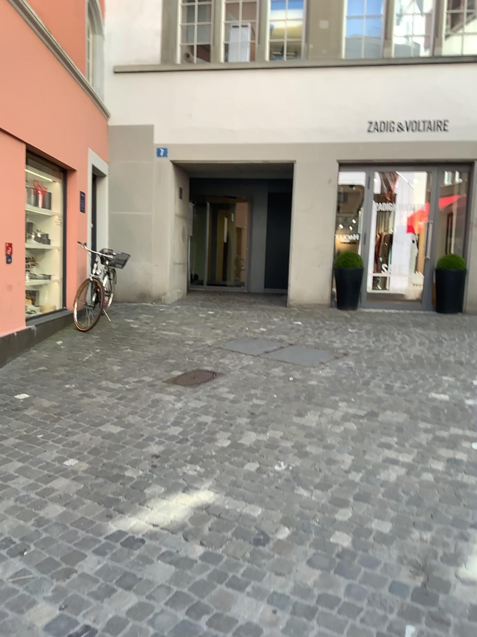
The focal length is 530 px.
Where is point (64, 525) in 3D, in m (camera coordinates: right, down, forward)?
(-0.81, 0.96, 2.45)

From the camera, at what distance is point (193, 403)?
409 centimetres

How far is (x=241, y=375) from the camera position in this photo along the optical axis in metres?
4.78

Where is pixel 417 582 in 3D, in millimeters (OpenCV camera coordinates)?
(696, 1037, 2072)

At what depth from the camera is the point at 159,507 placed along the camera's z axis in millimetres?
2590

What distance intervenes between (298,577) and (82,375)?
3.16 metres

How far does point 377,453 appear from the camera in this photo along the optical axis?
321 centimetres

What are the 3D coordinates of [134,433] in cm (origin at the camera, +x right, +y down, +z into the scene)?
(-70, 77, 350)

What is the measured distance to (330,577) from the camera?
210 cm

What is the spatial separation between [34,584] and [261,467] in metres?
1.35

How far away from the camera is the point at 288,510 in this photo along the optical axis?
2.58 meters

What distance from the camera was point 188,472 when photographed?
9.69 feet

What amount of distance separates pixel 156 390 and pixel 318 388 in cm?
135

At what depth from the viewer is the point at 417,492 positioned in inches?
108

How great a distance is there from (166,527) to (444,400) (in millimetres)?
2574

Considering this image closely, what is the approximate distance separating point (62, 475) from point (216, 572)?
3.94 ft

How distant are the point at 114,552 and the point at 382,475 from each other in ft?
4.89

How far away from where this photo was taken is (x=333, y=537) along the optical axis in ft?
7.74
